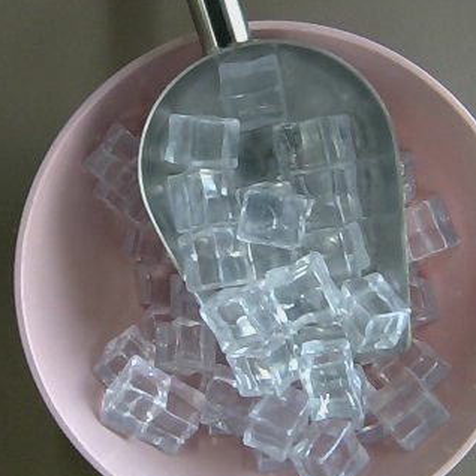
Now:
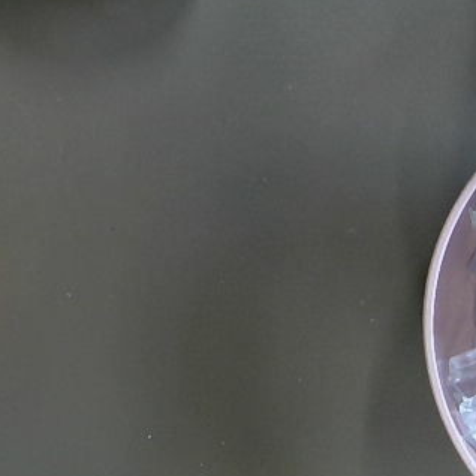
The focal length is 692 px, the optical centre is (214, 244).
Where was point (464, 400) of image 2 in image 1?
[112, 382]
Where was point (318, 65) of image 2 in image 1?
out of view
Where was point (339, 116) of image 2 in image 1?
out of view
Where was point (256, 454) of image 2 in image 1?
out of view
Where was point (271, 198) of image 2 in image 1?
out of view
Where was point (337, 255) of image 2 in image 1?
[7, 257]
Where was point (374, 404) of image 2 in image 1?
hidden
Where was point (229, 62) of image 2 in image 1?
out of view
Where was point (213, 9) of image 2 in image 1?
out of view
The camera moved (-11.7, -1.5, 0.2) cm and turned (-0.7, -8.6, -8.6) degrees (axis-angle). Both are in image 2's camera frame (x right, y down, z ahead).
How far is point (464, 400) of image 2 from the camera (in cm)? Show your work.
In image 1: (112, 382)
Lens distortion: small
With the camera's turn undone = (112, 382) rotated by (0.7, 8.6, 8.6) degrees = (198, 363)
Disparity in x = 198 - 464 = -266 px
Pixels from centre = 198 - 214 = -16 px
Depth = (focal length * move right - pixels from centre * move ahead) / disparity = (692 * (-11.7) - (-16) * 0.2) / (-266) = (-8096.4 - (-3.2)) / (-266) = -8093.2 / (-266) = 30.4 cm
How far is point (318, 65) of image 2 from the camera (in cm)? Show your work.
In image 1: out of view, so can't triangulate
Depth ≈ 37.0 cm
